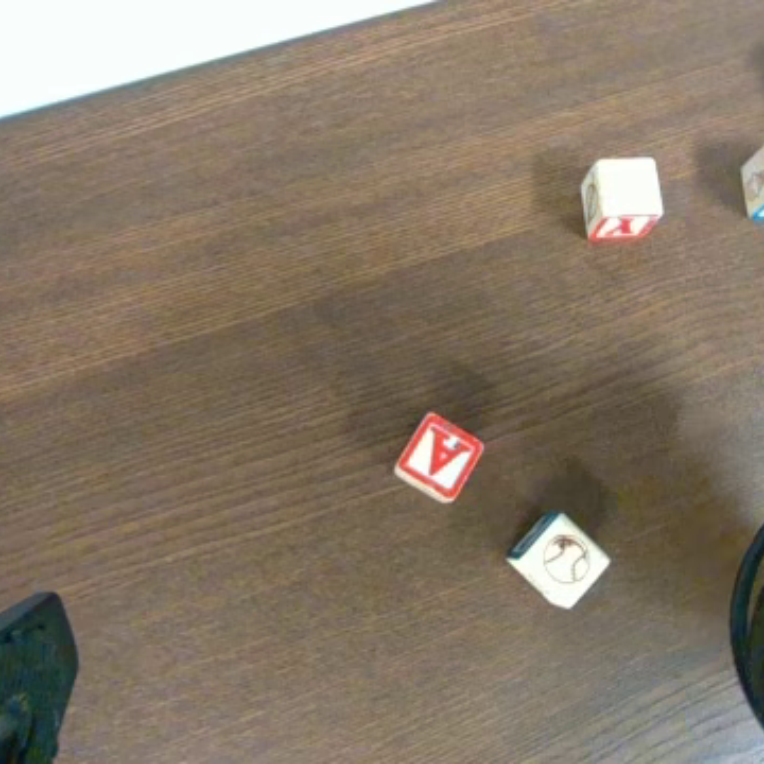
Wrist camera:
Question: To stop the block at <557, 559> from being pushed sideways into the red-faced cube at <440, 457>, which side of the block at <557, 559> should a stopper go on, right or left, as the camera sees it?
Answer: left

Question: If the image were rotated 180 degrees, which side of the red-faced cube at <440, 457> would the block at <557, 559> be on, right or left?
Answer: left

